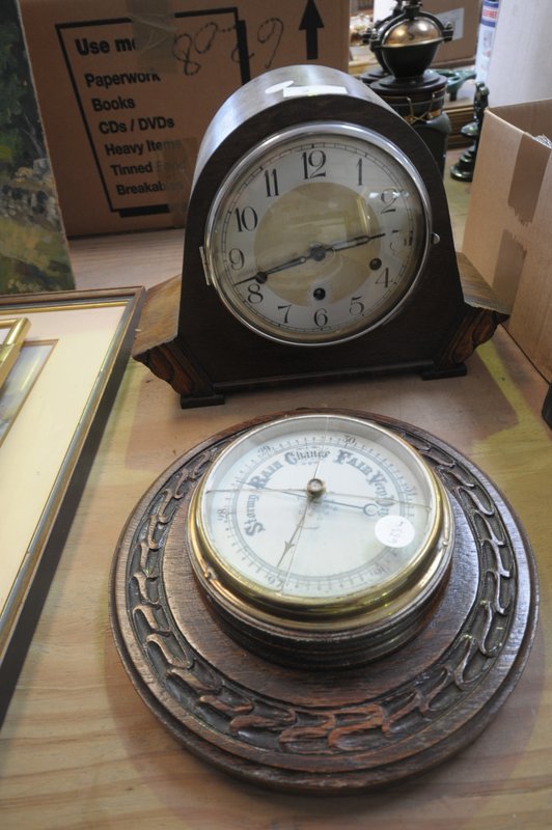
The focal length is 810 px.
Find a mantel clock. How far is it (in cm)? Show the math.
Position in the image: (315, 246)
Edge pixels: (306, 380), (328, 68)
Size in pixels = √((328 - 306)² + (380 - 68)²) = 313 px
Physical size ≈ 21.7 cm
Depth = focal length × physical size / size in pixels = 810 × 21.7 / 313 = 56.2 cm
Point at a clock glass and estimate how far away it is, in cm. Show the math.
Position in the image: (318, 233)
Edge pixels: (228, 308), (407, 159)
Size in pixels = √((407 - 228)² + (308 - 159)²) = 233 px
Physical size ≈ 16.0 cm
Depth = focal length × physical size / size in pixels = 810 × 16.0 / 233 = 55.6 cm
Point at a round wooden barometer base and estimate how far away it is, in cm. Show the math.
Position in the image: (326, 702)
Edge pixels: (120, 653), (531, 640)
Size in pixels = √((531 - 120)² + (653 - 640)²) = 411 px
Physical size ≈ 21.8 cm
Depth = focal length × physical size / size in pixels = 810 × 21.8 / 411 = 43.0 cm
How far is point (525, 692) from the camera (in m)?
0.441
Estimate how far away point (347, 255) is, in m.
0.572
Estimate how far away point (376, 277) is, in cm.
58.2
